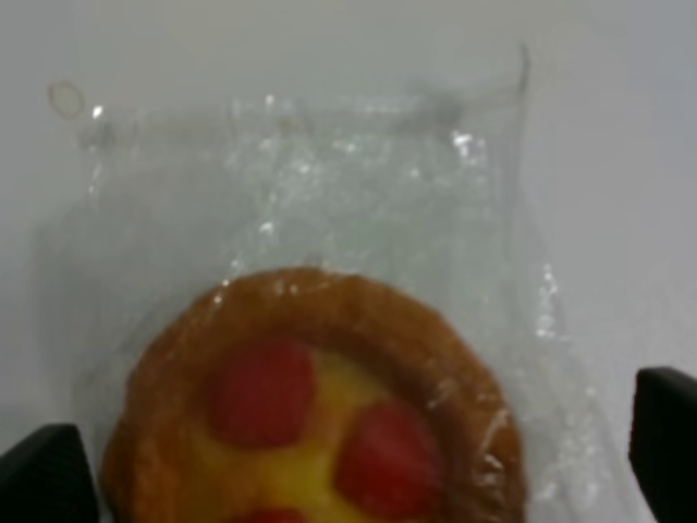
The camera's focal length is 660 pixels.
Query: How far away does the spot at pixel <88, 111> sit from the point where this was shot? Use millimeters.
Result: 142 mm
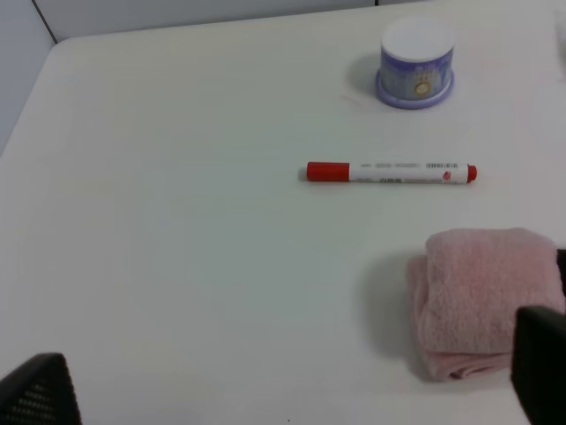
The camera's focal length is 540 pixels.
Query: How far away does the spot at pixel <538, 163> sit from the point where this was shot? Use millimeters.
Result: 451 mm
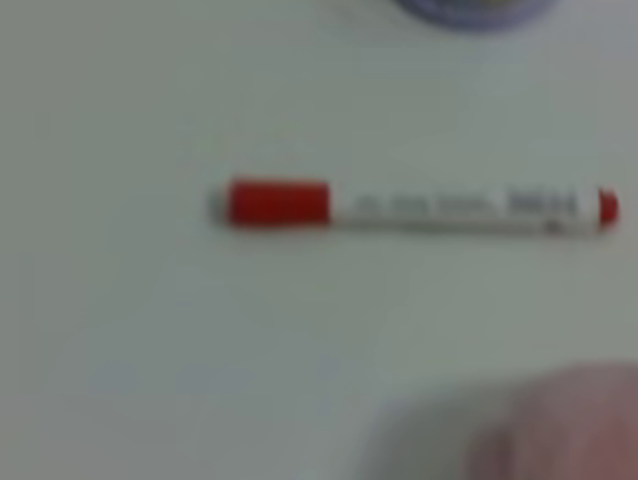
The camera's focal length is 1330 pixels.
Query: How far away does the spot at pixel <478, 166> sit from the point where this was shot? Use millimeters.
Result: 493 mm
